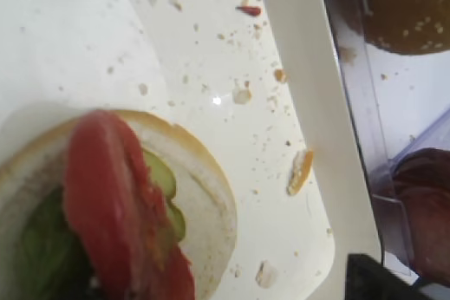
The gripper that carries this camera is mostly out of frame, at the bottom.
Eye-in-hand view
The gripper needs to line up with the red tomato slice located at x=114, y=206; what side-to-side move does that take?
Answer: My estimate is 1.1 inches left.
